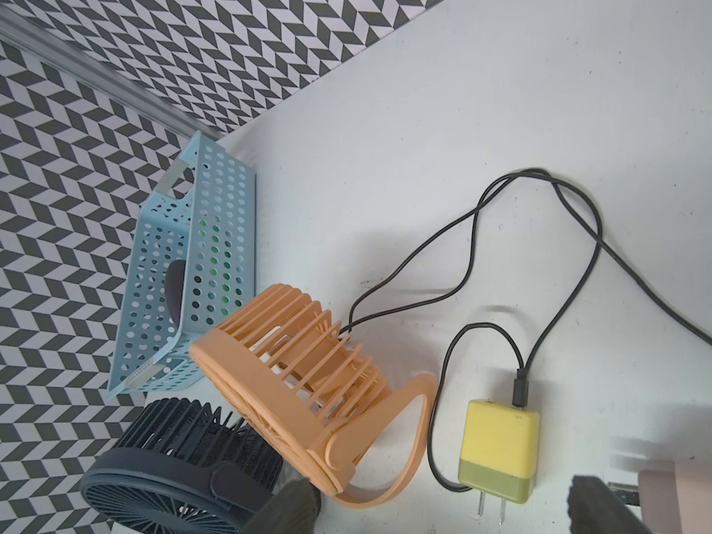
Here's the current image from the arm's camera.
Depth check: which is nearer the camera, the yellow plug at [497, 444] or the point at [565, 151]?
The yellow plug at [497, 444].
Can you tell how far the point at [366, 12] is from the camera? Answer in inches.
15.8 inches.
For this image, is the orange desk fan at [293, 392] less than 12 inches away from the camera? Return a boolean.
True
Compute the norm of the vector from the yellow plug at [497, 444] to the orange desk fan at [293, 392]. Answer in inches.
4.4 inches.
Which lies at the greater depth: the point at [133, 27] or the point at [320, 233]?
The point at [133, 27].
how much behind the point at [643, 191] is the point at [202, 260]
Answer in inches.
9.9 inches.
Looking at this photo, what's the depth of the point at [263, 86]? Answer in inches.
21.6 inches.
